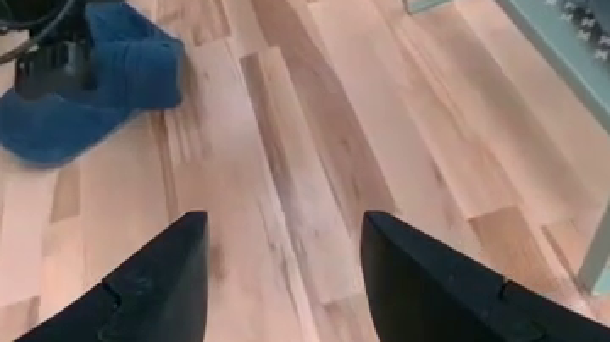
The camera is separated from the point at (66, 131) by 20.7 inches.
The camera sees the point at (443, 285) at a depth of 3.0 inches.
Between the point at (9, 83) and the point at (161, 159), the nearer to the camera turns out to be the point at (161, 159).
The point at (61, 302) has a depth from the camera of 17.5 inches.
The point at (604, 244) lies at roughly 13.6 inches from the camera.
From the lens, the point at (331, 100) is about 20.4 inches away.
